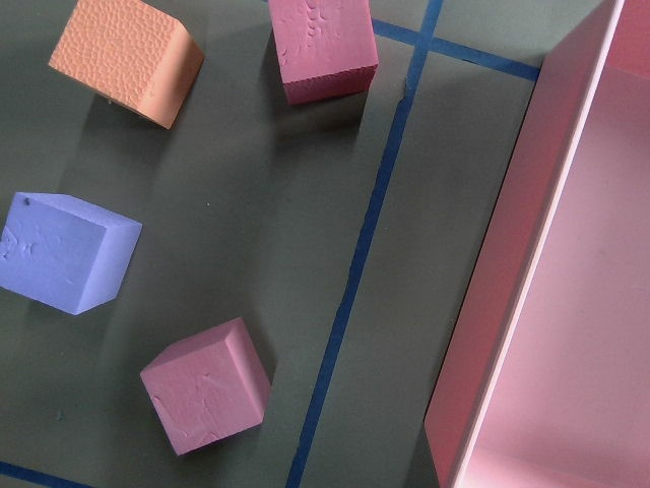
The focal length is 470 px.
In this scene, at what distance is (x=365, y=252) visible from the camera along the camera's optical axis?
350 millimetres

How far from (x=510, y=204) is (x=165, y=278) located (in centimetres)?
25.2

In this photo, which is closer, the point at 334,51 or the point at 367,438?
the point at 334,51

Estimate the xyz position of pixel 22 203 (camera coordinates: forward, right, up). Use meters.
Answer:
(0.288, -0.187, 0.024)

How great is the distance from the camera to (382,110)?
1.127 feet

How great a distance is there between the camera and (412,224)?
0.349 meters

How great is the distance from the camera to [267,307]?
1.155 feet

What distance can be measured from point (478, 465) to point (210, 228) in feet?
0.852

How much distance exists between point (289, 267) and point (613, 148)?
255 mm

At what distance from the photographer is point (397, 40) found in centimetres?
34.1

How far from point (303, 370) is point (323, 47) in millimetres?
227

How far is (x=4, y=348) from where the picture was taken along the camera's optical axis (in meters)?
0.352

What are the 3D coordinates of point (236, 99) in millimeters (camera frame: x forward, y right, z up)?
(342, -66, 104)

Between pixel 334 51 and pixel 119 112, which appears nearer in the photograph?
pixel 334 51

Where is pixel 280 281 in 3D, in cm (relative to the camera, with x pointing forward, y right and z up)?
(35.1, -3.4, -2.9)

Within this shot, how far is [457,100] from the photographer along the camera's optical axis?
1.127ft

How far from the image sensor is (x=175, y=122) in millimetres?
343

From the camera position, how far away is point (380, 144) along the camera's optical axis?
1.132ft

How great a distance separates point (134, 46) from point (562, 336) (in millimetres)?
356

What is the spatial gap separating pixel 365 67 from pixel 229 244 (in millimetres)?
157
